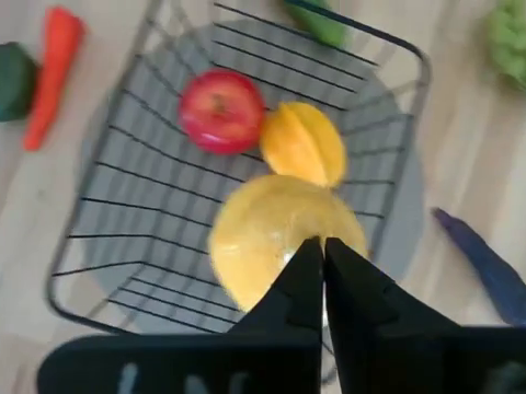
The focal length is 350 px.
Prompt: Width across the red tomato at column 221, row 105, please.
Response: 7.6 cm

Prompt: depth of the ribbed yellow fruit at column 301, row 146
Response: 33.4 cm

